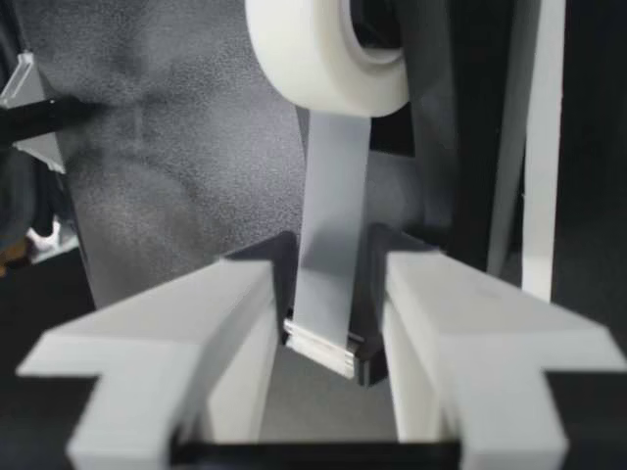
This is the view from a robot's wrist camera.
Which one is deeper in the image, the roll at (323,59) or point (406,95)?
point (406,95)
Between the roll at (323,59) and point (301,362), how far is it, in centimeters? Digits only.
18.4
How far do you reckon point (218,138) is from point (582,301), in centimeters? Digits only.
16.0
Give me the range from the camera to point (620,199). [centimeters] Digits only.
15.8
Who is nearer to the camera, point (582,301) or point (218,138)?
point (582,301)
Along the viewing direction, how far away is point (204,236), in centimeters? Digits only.
30.8
